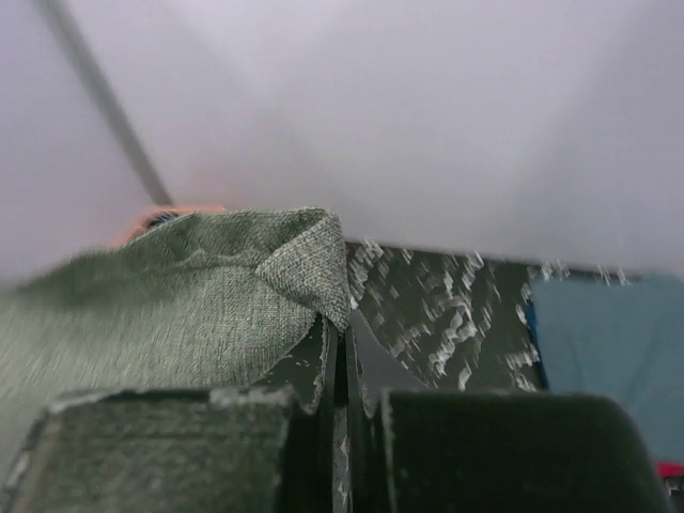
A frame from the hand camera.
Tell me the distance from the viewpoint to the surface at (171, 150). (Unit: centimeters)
approx. 93.2 centimeters

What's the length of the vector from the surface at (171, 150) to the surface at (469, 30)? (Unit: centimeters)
approx. 67.6 centimeters

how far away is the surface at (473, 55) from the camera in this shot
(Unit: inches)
approx. 22.5 inches

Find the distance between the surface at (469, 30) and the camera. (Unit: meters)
approx. 0.552 meters

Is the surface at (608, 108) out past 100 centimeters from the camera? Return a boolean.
false

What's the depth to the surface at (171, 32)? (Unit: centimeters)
approx. 71.3 centimeters

